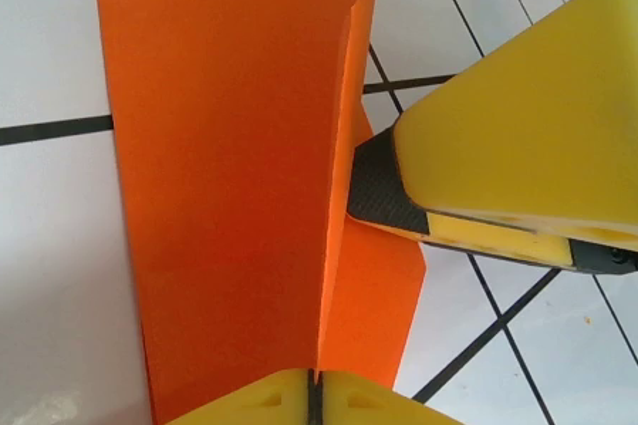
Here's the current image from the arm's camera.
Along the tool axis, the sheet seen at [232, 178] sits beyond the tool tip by 2.5 inches.
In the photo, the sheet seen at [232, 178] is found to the left of the gripper.
